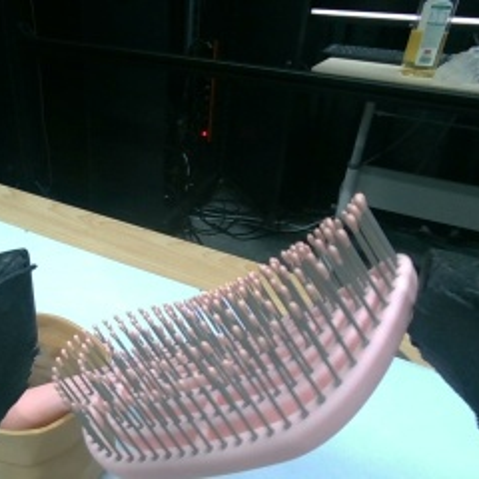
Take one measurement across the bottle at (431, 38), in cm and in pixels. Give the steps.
Actual size: about 7.3 cm
Opposite edges: (412, 33), (445, 42)
Size in pixels = sqrt((445 - 412)^2 + (42 - 33)^2) = 34 px
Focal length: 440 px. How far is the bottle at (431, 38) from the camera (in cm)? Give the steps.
Depth = focal length * actual size / size in pixels = 440 * 7.3 / 34 = 94.5 cm
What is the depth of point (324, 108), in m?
1.53
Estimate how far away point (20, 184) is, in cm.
140.6
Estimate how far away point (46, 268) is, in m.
0.39
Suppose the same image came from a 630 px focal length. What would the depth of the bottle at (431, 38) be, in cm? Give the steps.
Depth = focal length * actual size / size in pixels = 630 * 7.3 / 34 = 135.3 cm
